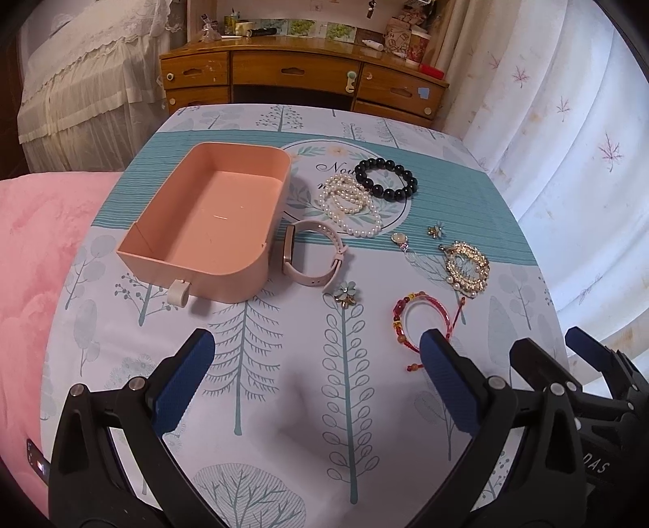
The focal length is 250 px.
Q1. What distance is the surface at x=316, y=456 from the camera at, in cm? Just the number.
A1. 14.3

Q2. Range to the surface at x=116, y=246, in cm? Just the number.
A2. 21.8

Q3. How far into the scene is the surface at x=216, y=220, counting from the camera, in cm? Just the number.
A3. 25.5

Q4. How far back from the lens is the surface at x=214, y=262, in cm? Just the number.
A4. 22.5

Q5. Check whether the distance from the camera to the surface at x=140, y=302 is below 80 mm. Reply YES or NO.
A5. NO

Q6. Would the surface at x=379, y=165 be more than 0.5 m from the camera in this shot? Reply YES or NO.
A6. NO

